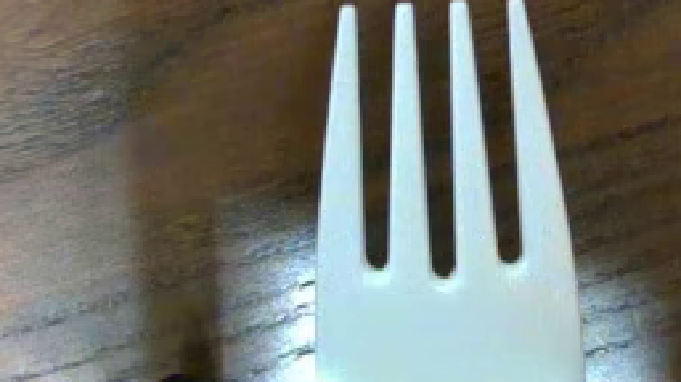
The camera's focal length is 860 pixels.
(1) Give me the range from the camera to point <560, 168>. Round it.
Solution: Approximately 0.08 m.
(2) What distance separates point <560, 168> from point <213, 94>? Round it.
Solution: Approximately 0.03 m.
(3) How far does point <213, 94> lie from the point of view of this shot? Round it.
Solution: That's 0.09 m.
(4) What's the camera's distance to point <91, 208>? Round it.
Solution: It's 0.09 m away.
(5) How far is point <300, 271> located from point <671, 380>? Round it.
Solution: Around 0.04 m.
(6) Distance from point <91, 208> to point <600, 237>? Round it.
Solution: Best guess: 0.05 m.
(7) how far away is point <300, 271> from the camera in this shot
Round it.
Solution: 0.09 m.
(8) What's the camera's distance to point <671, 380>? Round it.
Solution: The camera is 0.09 m from point <671, 380>.
